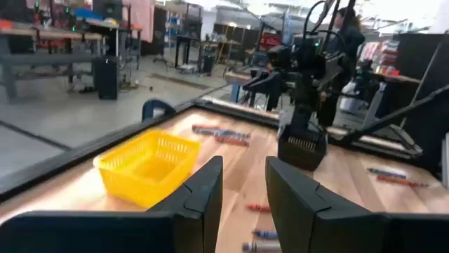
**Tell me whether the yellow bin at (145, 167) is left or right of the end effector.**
left

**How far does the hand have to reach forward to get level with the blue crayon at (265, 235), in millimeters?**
approx. 154mm

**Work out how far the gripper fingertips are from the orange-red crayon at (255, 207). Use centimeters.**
approx. 28.7cm

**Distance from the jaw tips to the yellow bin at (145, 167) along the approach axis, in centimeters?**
approx. 27.4cm

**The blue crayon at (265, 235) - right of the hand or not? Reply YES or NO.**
YES

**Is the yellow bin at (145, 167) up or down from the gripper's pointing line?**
down

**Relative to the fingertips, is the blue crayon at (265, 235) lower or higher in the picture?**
lower

